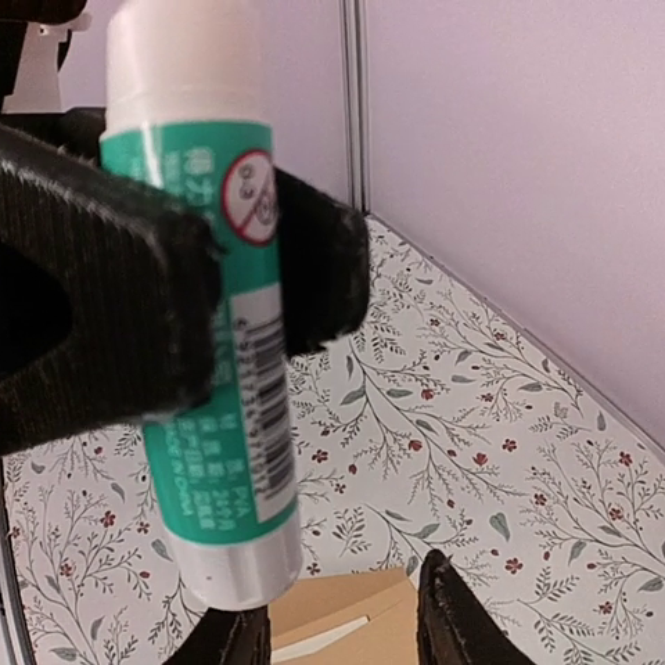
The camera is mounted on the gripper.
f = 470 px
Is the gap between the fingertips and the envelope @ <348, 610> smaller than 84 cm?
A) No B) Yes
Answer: B
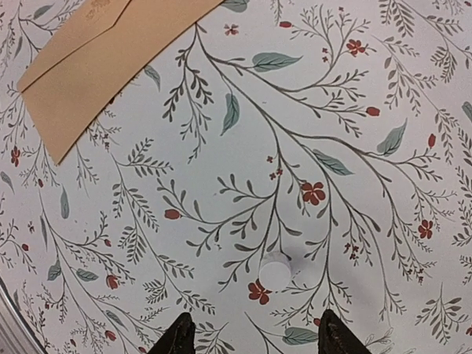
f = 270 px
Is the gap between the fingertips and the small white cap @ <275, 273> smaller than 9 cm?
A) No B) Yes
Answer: B
